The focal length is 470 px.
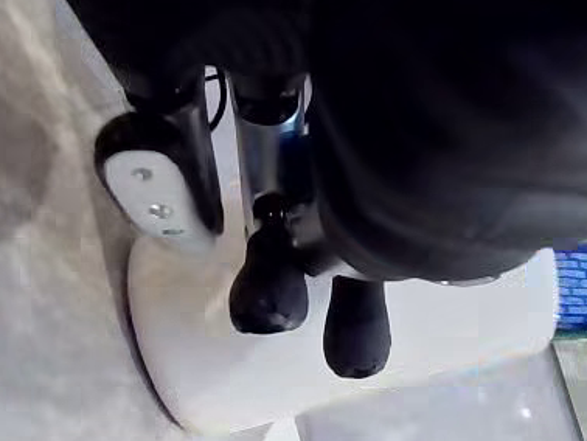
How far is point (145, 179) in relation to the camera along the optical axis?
0.096m

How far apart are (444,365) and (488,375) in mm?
405

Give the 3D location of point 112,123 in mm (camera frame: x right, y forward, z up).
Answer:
(-31, 88, 16)

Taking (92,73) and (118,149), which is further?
(92,73)

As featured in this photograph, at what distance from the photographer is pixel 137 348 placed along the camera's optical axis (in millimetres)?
131

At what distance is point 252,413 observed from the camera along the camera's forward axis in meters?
0.156

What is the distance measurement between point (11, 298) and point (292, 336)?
75 millimetres

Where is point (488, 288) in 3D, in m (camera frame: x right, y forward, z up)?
(0.055, 0.128, -0.019)

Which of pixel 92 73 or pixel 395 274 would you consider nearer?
pixel 395 274

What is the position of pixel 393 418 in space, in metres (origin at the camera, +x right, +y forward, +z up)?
(0.106, 0.478, -0.213)

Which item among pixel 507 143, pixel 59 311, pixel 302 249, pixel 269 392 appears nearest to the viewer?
pixel 507 143

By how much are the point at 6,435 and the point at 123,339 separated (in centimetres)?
5.5

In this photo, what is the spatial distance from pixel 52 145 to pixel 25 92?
0.039 feet

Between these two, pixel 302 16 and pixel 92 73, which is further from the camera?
pixel 92 73

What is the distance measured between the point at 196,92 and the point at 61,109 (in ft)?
0.195

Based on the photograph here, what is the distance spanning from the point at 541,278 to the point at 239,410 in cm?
10.4

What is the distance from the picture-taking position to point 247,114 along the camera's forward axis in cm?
11.4

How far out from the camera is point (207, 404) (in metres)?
0.138

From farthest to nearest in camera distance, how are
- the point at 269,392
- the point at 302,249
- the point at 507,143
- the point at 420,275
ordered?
1. the point at 269,392
2. the point at 302,249
3. the point at 420,275
4. the point at 507,143

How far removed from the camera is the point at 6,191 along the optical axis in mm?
92

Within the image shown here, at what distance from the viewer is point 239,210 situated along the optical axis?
16.7 cm

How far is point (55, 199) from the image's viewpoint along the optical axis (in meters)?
0.110

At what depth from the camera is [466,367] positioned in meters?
0.138
